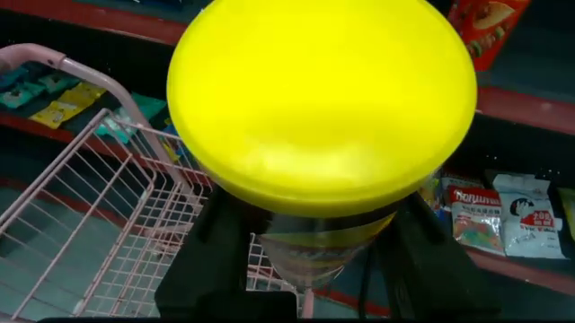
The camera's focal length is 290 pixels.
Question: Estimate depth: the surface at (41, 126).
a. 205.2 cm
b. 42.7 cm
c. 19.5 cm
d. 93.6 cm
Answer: d

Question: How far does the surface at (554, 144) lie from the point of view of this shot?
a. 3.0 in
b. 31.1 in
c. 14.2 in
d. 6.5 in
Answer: b

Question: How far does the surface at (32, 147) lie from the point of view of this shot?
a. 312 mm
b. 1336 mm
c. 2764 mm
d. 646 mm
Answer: b

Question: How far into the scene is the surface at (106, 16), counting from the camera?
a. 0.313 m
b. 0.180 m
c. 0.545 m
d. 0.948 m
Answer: c

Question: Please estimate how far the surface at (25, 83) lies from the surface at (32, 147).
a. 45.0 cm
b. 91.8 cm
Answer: a

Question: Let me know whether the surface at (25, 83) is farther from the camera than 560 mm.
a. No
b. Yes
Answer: b

